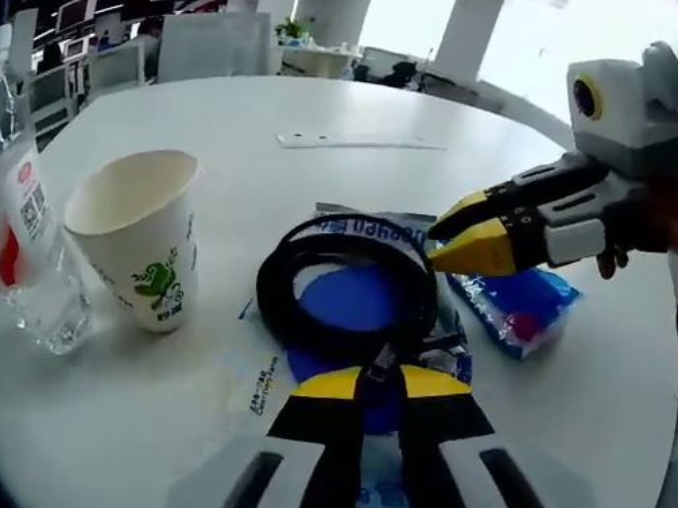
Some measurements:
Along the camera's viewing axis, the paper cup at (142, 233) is 9cm out.
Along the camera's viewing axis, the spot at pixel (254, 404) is 11cm out.
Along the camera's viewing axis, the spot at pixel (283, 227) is 23cm out.
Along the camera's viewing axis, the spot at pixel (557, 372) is 16cm out.
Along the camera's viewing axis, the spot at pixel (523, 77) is 177cm out.
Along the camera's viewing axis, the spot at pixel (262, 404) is 11cm out.
